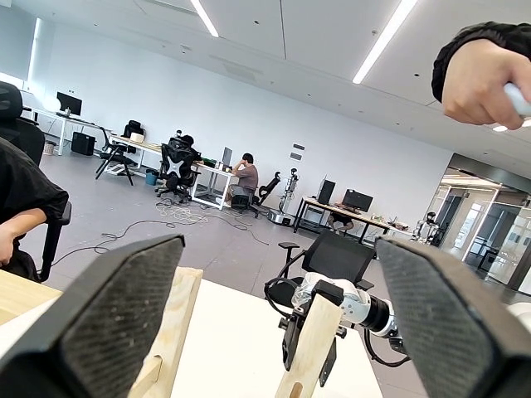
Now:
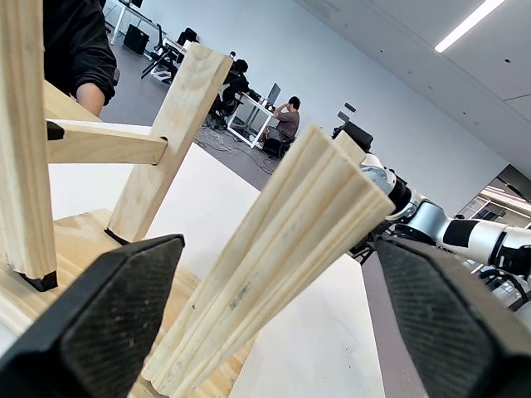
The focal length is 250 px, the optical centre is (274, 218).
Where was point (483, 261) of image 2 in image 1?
hidden
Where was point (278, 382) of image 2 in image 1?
out of view
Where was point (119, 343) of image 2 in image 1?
on the gripper
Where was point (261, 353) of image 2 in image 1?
out of view
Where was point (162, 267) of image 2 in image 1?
on the gripper
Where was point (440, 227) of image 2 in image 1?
hidden
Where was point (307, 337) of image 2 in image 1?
out of view
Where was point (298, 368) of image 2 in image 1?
out of view
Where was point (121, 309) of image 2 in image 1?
on the gripper
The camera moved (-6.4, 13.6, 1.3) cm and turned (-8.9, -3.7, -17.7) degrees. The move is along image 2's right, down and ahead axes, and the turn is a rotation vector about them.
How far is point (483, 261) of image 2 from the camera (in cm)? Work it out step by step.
Match in image 1: hidden, so can't triangulate
Depth by eye ≈ 37.2 cm
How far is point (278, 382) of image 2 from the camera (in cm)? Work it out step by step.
Match in image 1: out of view, so can't triangulate
Depth by eye ≈ 28.5 cm
